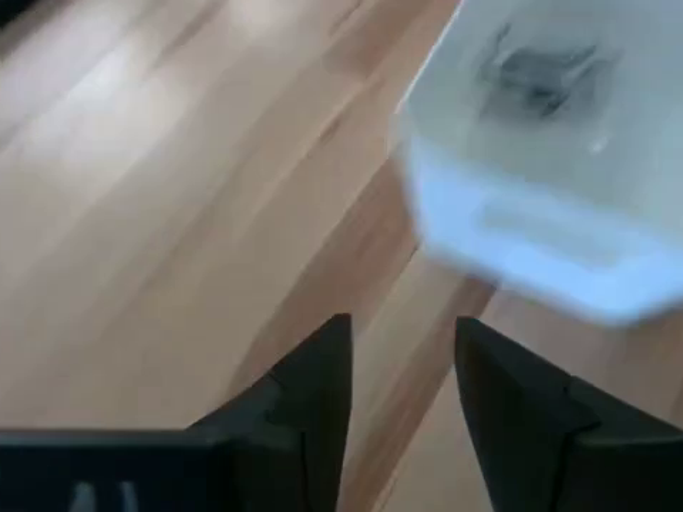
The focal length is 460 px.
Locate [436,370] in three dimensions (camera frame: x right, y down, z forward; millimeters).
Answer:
(44, 53, 209)

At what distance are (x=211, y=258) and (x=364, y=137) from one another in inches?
4.42

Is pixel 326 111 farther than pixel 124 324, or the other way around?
pixel 326 111

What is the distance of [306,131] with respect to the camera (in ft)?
0.924

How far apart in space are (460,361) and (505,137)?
0.193 metres

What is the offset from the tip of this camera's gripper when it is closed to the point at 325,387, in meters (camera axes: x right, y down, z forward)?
(-0.019, 0.000, -0.039)

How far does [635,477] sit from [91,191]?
0.303 metres

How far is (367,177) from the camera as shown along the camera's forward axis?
0.856 ft

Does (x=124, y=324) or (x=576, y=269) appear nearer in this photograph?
(x=576, y=269)

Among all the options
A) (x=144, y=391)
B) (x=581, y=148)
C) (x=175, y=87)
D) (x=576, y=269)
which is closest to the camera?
(x=576, y=269)

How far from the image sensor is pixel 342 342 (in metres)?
0.090

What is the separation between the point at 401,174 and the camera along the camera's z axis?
259 mm

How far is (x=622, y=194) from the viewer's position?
23.0 centimetres

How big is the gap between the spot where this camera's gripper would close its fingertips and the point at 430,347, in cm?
11.1

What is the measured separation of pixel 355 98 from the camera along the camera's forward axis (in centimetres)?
28.8

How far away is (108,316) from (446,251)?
0.177 meters

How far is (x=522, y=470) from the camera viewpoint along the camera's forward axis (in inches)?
2.74

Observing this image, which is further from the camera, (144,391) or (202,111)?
(202,111)

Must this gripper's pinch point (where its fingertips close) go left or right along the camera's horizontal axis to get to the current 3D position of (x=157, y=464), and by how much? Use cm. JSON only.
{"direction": "left", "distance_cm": 3.0}

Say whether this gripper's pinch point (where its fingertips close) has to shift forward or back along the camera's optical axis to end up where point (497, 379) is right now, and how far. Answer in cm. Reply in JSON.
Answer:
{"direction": "back", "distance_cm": 3.0}

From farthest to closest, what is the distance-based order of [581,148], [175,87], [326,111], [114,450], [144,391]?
[175,87] → [326,111] → [581,148] → [144,391] → [114,450]

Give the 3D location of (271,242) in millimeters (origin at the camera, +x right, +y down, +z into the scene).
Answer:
(-37, -7, 251)

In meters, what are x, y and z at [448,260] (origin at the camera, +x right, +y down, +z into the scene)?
(0.055, 0.003, 0.232)

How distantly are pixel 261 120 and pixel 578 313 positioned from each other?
212mm

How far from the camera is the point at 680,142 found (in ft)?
0.776

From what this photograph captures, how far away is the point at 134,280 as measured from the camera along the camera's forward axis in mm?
251

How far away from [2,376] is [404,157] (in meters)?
0.238
